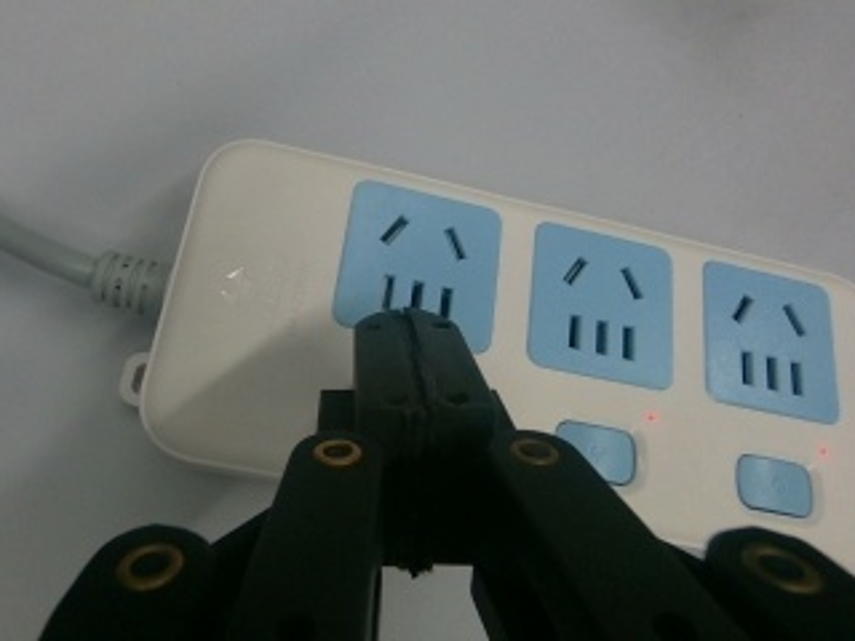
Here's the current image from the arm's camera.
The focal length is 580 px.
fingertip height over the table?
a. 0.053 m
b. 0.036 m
b
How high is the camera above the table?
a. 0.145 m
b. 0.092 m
a
